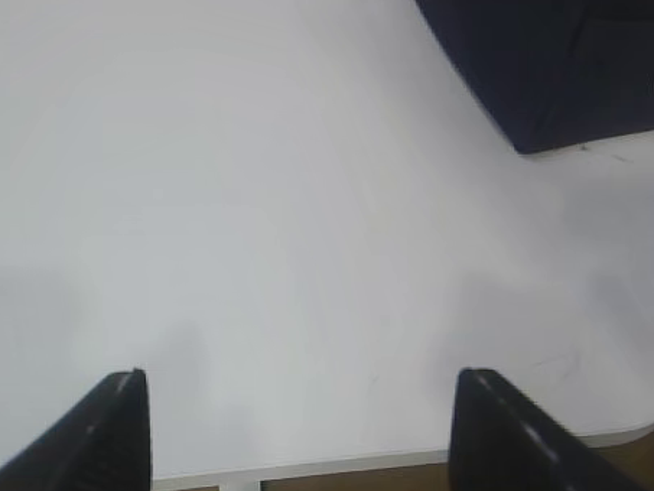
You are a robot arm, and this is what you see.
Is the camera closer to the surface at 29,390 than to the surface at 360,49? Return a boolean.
True

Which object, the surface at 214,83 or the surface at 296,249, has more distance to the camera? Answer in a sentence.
Depth comparison of the surface at 214,83 and the surface at 296,249: the farther is the surface at 214,83.

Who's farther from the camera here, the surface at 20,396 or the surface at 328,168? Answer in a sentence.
Of the pair the surface at 20,396 and the surface at 328,168, the one farther out is the surface at 328,168.

